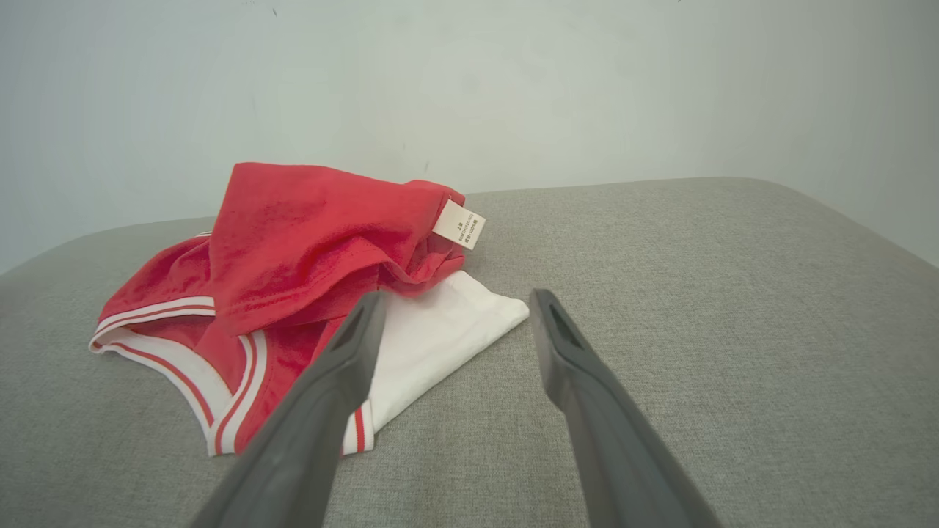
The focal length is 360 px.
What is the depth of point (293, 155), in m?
0.641
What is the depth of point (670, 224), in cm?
34.3
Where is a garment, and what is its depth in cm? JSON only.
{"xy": [226, 314], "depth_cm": 20.1}
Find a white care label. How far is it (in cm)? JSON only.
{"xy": [461, 224], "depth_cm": 26.3}
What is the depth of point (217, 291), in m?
0.207
